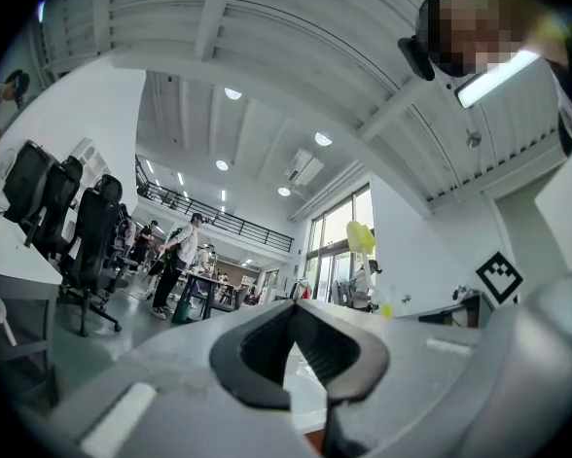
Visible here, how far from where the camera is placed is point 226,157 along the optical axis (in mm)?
6326

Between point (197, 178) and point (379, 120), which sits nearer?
point (379, 120)

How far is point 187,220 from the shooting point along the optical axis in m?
5.350

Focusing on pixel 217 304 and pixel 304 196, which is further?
pixel 304 196

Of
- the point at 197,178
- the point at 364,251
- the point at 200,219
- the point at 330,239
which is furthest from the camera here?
the point at 197,178

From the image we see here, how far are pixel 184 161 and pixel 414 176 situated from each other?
8.363 metres

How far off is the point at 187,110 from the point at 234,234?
18.200 ft

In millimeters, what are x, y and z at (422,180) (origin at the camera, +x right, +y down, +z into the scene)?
(1994, -707, 1598)

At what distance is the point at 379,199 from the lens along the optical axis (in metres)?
3.061

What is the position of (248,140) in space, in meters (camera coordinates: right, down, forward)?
(-1.512, -3.520, 5.221)

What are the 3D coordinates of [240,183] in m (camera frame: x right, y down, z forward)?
(-2.208, -2.218, 6.801)

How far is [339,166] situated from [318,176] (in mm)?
956

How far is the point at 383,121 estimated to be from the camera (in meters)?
1.051

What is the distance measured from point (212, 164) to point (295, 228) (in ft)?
17.039

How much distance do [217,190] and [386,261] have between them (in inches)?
287.42

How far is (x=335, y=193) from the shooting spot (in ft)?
16.038

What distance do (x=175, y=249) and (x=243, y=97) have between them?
16.631 ft

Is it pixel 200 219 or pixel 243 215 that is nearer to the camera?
pixel 200 219

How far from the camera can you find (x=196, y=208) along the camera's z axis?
6.187m

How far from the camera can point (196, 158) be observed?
20.097 ft

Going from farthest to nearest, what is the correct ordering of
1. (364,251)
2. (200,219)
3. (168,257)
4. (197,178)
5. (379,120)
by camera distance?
(197,178), (200,219), (168,257), (379,120), (364,251)

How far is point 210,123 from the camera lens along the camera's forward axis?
4.748m

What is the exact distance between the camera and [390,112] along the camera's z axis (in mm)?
956
